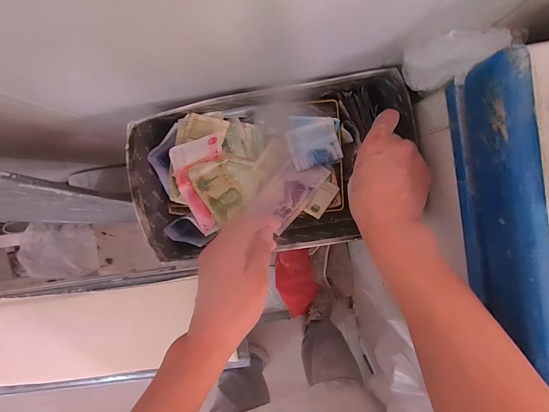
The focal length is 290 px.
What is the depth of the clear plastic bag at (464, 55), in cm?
27.2
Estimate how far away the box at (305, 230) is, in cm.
40.7
